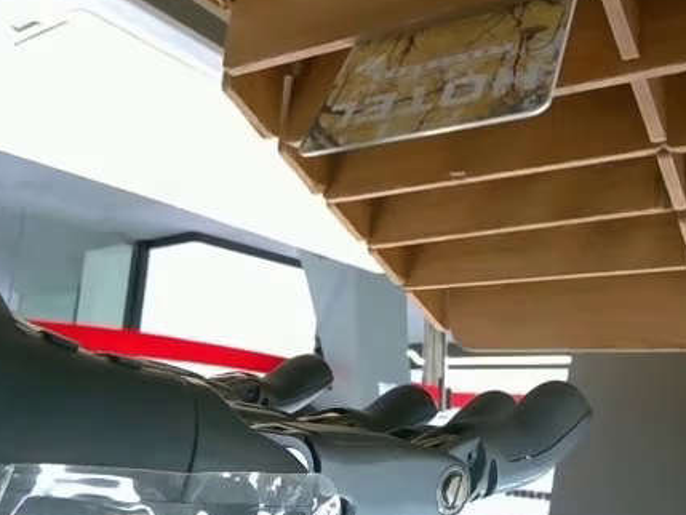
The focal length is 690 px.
i need the depth for the spot at pixel <597, 267>
Report lengths in mm. Answer in JSON.
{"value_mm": 199}
how far away is the spot at pixel <458, 72> from the camera in this shot
Report lengths in mm. Answer in JSON.
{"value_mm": 128}
Between the spot at pixel <202, 15> and the spot at pixel <390, 107>, which is nearer the lens? Answer in JSON.
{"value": "spot at pixel <390, 107>"}
Report the point-to-point distance between the spot at pixel <597, 267> and the spot at pixel <458, 72>. Report lengths in mm. Answer in JSON.
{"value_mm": 97}
Is the spot at pixel <614, 229> at less than 150 mm from the camera? Answer in JSON.
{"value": false}
Distance from the spot at pixel <202, 15> to the spot at pixel <466, 143>, in mm? Answer in JSON.
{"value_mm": 151}
is the spot at pixel <466, 143> closer than 87 mm to the camera
Answer in JSON.
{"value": false}
Can you tell how far the spot at pixel <293, 291> is from the camera, in mm? Answer in JSON.
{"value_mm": 4306}
